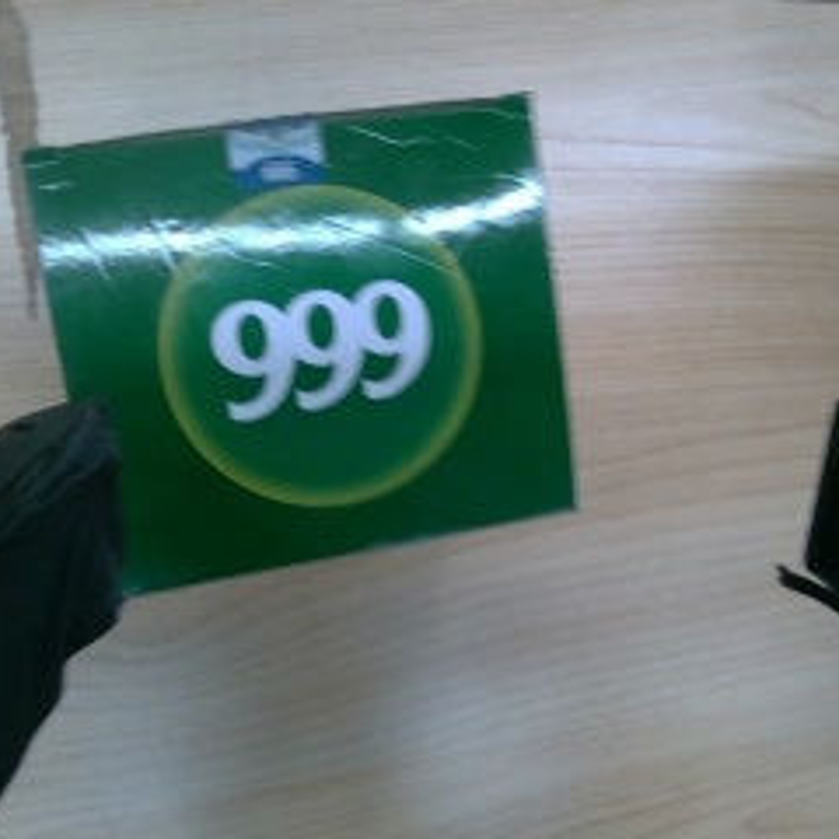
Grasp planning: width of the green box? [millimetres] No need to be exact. approx. 84 mm
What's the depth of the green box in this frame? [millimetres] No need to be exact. approx. 128 mm
